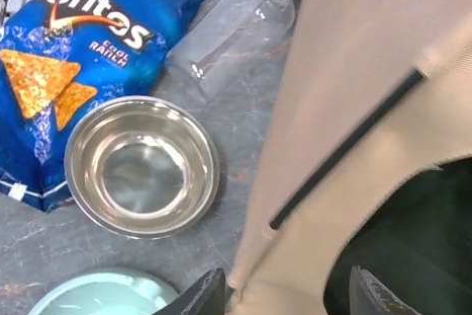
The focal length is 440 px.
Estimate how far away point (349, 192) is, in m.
0.217
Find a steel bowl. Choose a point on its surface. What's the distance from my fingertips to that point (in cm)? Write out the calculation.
Where the fingertips would meet: at (287, 278), depth ≈ 14.9 cm
Steel bowl: at (142, 156), depth ≈ 43.7 cm
Forward = object depth - fingertip depth = 43.7 - 14.9 = 28.8 cm
Right of the fingertips ≈ -14.9 cm
Down from the fingertips ≈ -8.6 cm
Total distance = sqrt(forward^2 + right^2 + down^2) = sqrt(28.8^2 + (-14.9)^2 + (-8.6)^2) = 33.5 cm
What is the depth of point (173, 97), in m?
0.478
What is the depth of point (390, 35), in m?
0.203
